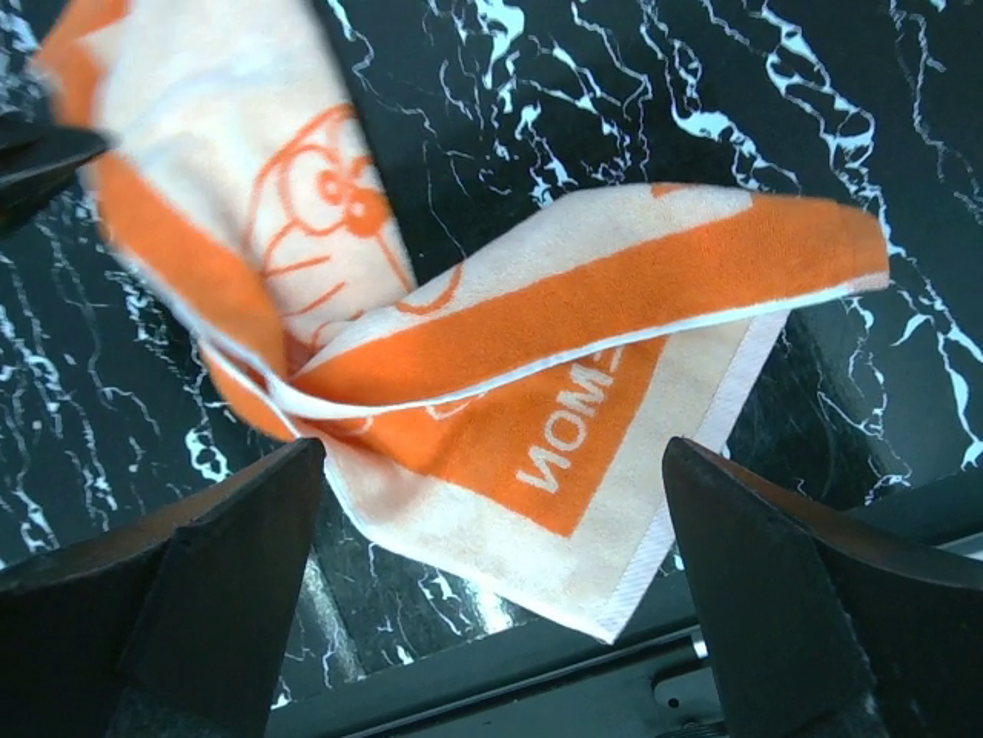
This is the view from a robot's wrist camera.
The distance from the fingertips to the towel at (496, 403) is 21.0 cm.
